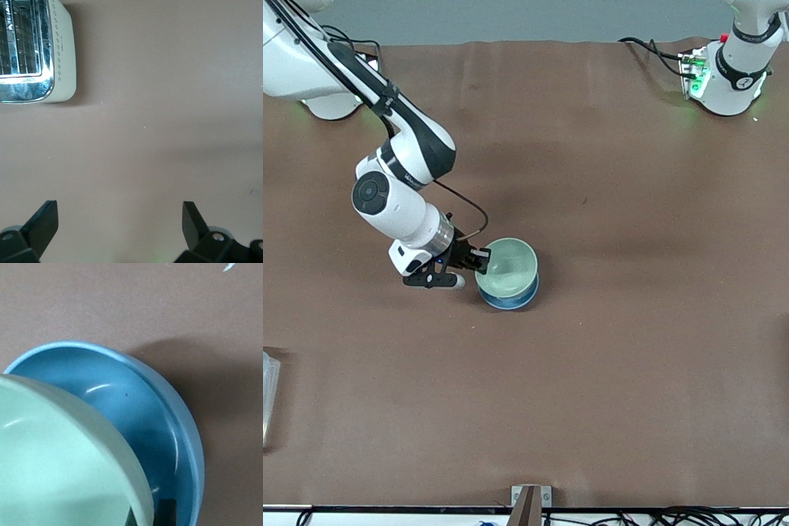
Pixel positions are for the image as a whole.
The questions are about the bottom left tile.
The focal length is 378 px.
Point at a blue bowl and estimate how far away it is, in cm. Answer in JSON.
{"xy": [142, 429], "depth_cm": 20.5}
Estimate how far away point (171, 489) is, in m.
0.199
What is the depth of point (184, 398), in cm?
22.1
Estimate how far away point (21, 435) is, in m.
0.174
